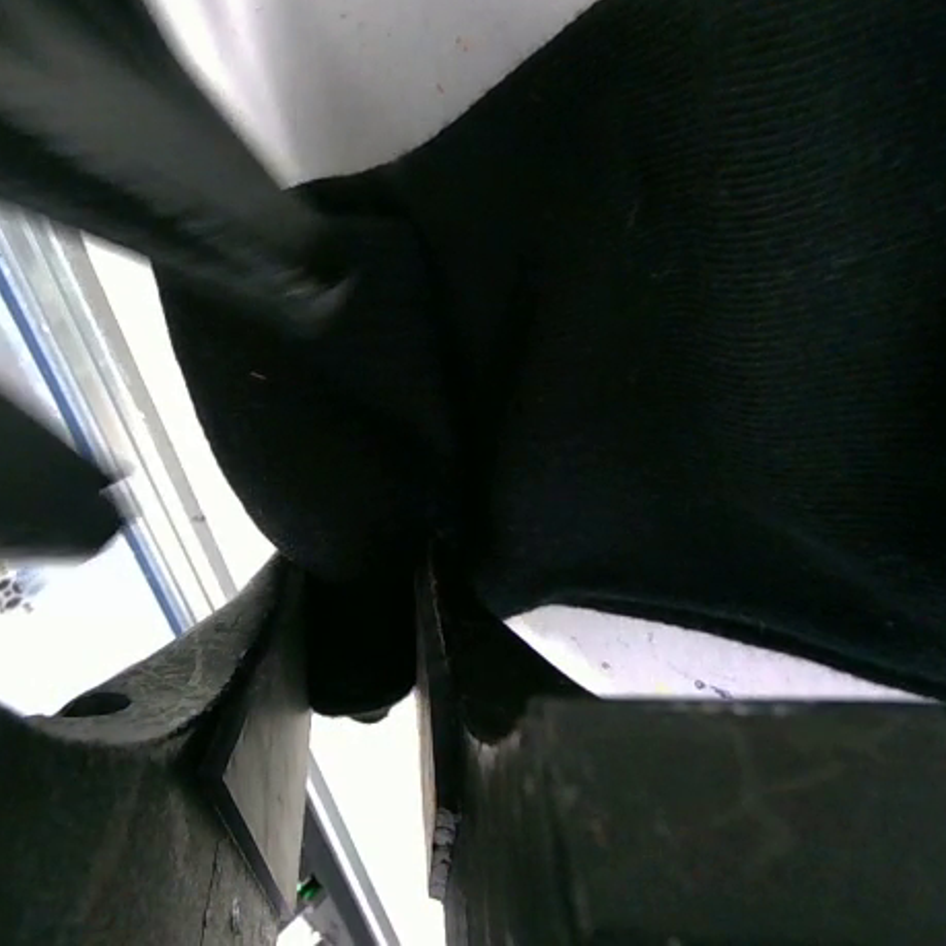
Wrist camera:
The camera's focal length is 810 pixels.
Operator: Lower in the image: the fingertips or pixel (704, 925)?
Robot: pixel (704, 925)
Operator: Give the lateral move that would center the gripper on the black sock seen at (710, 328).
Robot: right: 4.1 cm
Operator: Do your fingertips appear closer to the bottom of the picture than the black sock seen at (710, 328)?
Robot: yes
